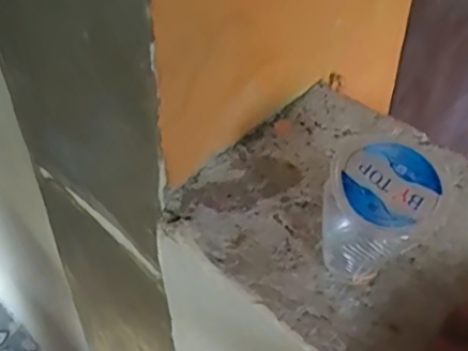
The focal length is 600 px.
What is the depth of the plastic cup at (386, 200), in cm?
39.3
